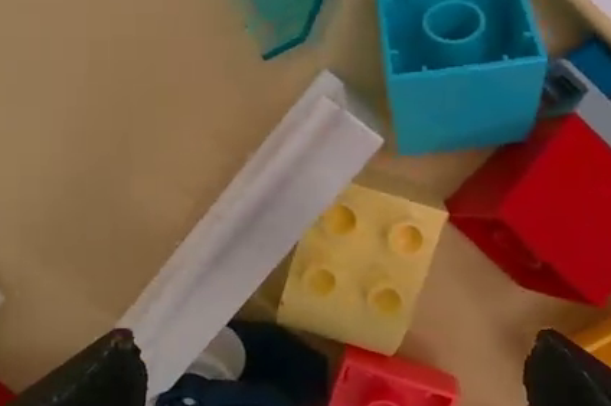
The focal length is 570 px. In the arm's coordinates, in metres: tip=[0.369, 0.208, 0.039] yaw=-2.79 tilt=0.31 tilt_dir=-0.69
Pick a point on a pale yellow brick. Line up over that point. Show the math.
Pale yellow brick: at (362, 267)
Where the gripper would land: (359, 268)
Error right in the image ≈ 0.001 m
Error up in the image ≈ 0.000 m
Image right, in the arm's axes = (cos(yaw), sin(yaw)) = (cos(-2.79), sin(-2.79)) = (-0.939, -0.344)
Image up, in the arm's axes = (-sin(yaw), cos(yaw)) = (0.344, -0.939)
Move = error right × image right + error up × image up = 0.001 × (-0.939, -0.344) + 0.000 × (0.344, -0.939) = (-0.001, 0.000) m
New position = tip + move = (0.369, 0.208) + (-0.001, 0.000) = (0.368, 0.208) m
Distance to move = √((-0.001)² + 0.000²) = 0.001 m
Lined up already (within 0.02 m)? 0.001 < 0.02, so yes
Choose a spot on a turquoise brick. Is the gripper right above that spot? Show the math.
Turquoise brick: at (458, 52)
Where the gripper would land: (359, 268)
Error right in the image ≈ 0.021 m
Error up in the image ≈ 0.051 m
Image right, in the arm's axes = (cos(yaw), sin(yaw)) = (cos(-2.79), sin(-2.79)) = (-0.939, -0.344)
Image up, in the arm's axes = (-sin(yaw), cos(yaw)) = (0.344, -0.939)
Move = error right × image right + error up × image up = 0.021 × (-0.939, -0.344) + 0.051 × (0.344, -0.939) = (-0.002, -0.055) m
New position = tip + move = (0.369, 0.208) + (-0.002, -0.055) = (0.367, 0.153) m
Distance to move = √((-0.002)² + (-0.055)²) = 0.055 m
Lined up (within 0.02 m)? 0.055 ≥ 0.02, so no
